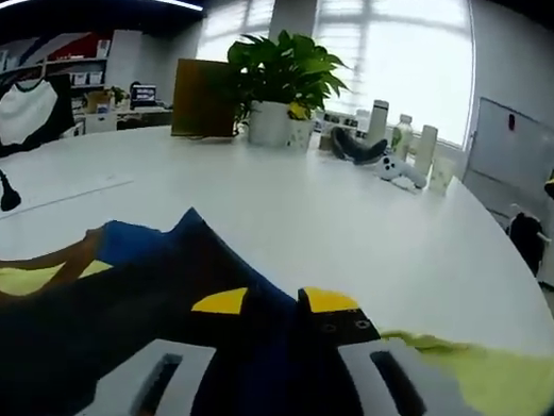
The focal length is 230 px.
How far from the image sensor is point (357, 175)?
1.563 feet

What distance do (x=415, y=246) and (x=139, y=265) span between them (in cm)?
26.0

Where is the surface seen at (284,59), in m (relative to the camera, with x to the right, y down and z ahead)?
(0.021, -0.416, 0.528)

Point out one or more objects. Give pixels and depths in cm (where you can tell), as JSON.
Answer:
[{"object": "dark navy garment", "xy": [121, 310], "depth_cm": 9.0}, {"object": "potted plant", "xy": [281, 81], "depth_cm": 56.0}, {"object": "black gooseneck stand", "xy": [9, 190]}, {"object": "yellow-green template mat", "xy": [472, 368]}, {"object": "white table", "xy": [355, 225], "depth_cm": 24.8}]

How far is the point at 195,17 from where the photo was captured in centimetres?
289.9

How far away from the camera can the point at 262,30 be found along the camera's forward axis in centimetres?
230.1

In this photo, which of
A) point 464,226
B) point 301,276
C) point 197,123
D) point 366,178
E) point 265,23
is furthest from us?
point 265,23

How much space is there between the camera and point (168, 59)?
370.2 centimetres

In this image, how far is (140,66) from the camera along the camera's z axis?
3.413 meters

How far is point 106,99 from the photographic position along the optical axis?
182.7cm

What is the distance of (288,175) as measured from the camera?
0.392 m

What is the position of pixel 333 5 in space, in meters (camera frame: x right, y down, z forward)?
(0.637, -2.233, 1.666)

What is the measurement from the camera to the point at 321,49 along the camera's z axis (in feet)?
1.698

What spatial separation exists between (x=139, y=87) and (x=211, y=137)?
104.97 inches

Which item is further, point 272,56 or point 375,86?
point 375,86

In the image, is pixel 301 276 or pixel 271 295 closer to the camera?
pixel 271 295

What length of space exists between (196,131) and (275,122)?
0.870ft

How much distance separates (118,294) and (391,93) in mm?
2283
